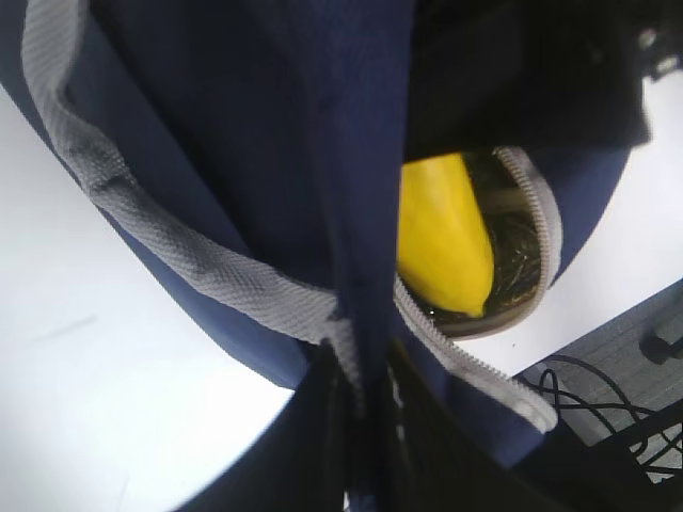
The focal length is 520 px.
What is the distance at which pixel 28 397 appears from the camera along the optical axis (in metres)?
0.27

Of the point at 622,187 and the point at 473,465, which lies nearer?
the point at 473,465

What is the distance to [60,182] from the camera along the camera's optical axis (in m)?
0.26

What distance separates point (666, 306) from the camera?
1429mm

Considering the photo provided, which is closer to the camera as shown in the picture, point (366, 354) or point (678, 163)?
point (366, 354)

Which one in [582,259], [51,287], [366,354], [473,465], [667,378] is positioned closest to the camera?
[473,465]

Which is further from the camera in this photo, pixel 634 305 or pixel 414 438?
pixel 634 305

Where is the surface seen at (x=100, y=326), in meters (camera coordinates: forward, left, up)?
(0.279, 0.127, -0.047)

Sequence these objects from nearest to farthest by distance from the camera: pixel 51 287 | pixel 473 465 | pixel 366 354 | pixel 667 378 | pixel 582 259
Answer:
pixel 473 465 < pixel 366 354 < pixel 51 287 < pixel 582 259 < pixel 667 378

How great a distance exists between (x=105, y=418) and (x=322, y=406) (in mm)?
246

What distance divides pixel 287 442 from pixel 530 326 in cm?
33.5

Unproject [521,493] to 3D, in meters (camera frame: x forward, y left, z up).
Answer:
(0.063, -0.021, -0.030)

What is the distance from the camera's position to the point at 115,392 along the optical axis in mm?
286

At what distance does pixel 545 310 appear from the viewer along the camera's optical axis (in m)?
0.38

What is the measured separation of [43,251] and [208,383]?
11.3 cm

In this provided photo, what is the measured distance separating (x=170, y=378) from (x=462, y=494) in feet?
0.86

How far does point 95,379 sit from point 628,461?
56.3 centimetres

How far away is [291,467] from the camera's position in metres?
0.07

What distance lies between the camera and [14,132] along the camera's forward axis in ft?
0.83

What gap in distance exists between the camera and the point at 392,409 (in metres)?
0.09

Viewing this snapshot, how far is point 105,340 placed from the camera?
0.28m

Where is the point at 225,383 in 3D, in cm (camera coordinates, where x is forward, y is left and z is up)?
(30.7, 6.8, -8.4)

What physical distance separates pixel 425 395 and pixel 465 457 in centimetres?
1.8
